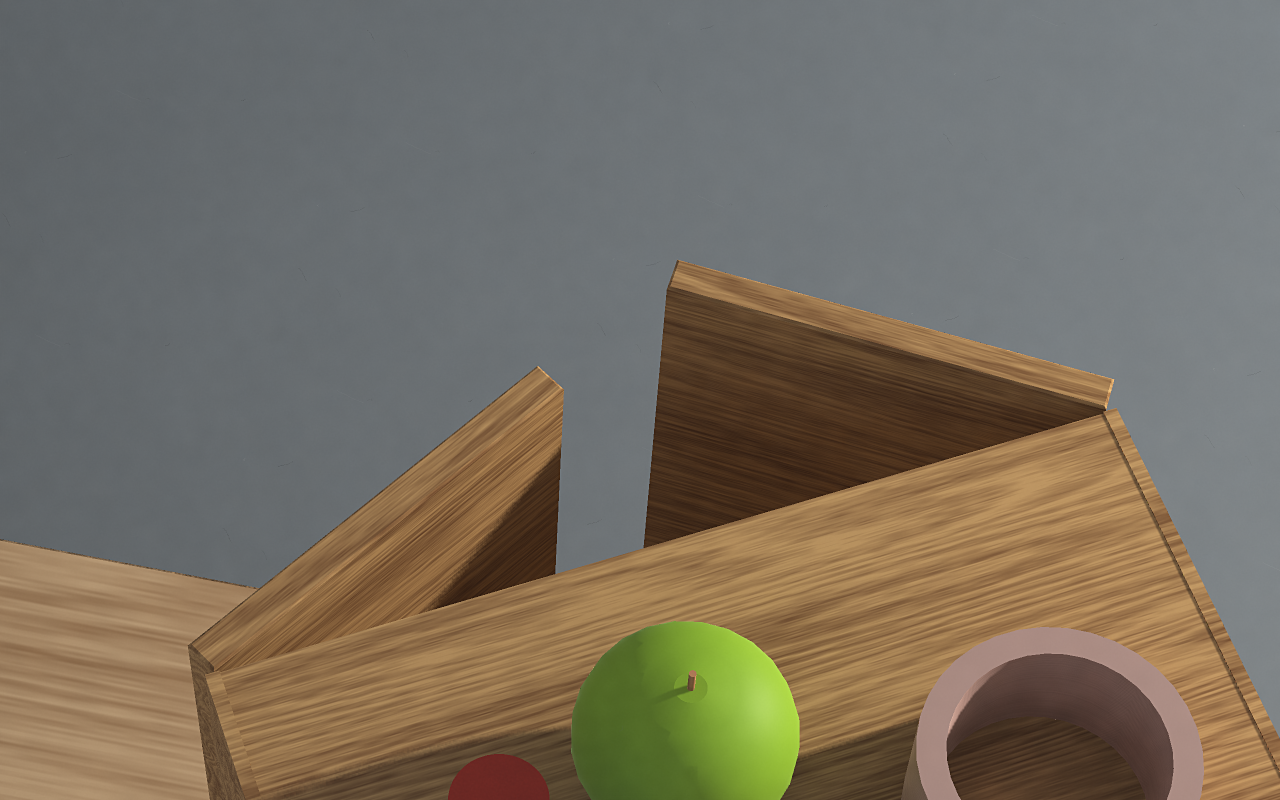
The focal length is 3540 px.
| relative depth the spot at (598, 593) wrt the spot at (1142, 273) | -147 cm. |
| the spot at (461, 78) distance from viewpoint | 280 cm. |
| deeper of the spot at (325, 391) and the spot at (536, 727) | The spot at (325, 391). |
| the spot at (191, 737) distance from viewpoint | 173 cm. |
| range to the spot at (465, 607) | 125 cm. |
